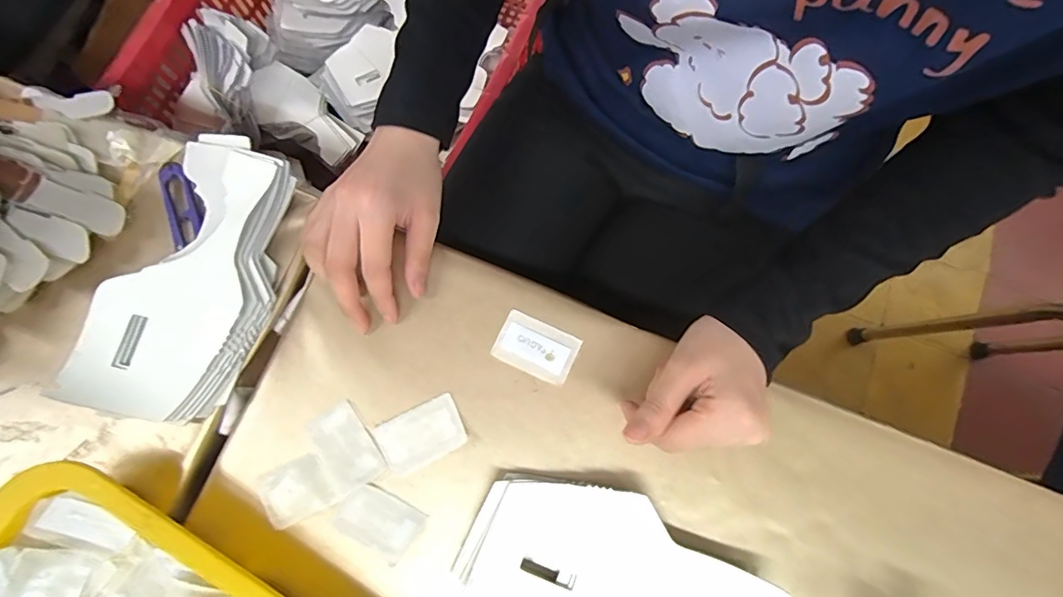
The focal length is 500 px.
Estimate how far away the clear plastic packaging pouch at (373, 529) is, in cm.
32.0
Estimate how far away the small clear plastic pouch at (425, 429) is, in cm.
33.1
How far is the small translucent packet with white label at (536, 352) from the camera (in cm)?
34.9
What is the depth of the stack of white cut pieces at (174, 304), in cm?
33.9
